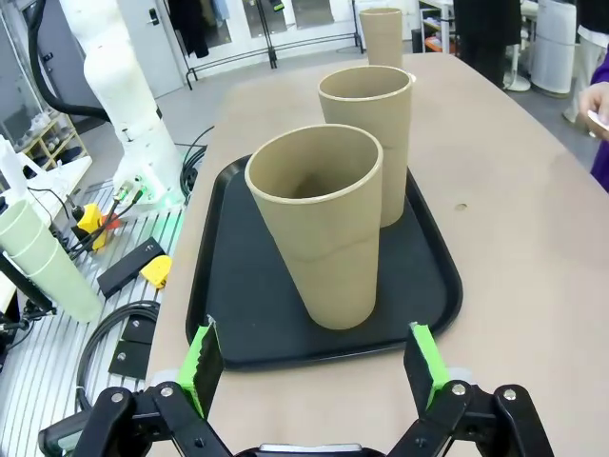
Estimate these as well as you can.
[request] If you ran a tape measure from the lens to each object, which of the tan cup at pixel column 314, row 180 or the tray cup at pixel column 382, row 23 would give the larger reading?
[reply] the tray cup
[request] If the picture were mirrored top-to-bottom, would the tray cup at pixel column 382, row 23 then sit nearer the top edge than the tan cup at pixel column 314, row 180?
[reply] no
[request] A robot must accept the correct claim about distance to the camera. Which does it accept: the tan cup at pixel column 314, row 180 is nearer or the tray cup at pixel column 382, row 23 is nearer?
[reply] the tan cup is nearer
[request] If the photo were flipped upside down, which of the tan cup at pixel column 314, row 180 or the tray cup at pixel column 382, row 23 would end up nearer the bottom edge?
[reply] the tray cup
